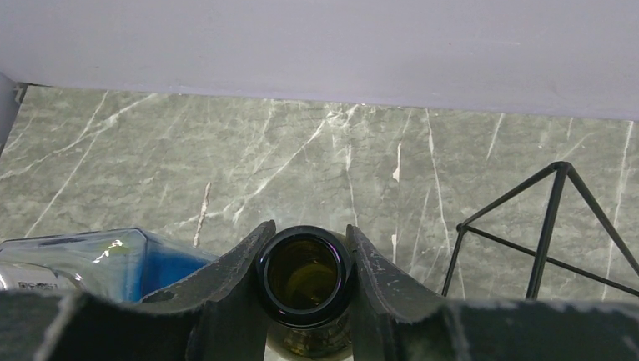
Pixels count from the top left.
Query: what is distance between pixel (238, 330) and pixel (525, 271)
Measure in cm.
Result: 37.7 cm
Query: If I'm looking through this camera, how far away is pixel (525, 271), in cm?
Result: 37.3 cm
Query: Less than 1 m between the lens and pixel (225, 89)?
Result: Yes
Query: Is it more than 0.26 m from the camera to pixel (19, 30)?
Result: Yes
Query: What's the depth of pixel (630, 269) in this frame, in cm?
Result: 36.6 cm
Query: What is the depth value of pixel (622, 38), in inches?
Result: 12.5 in
